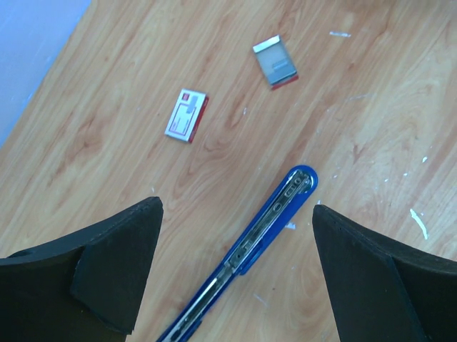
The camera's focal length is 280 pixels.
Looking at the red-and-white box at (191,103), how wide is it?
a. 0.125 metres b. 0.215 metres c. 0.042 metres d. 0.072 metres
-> c.
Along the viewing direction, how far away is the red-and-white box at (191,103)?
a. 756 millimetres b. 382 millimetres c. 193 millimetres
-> b.
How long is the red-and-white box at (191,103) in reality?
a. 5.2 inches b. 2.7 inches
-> b.
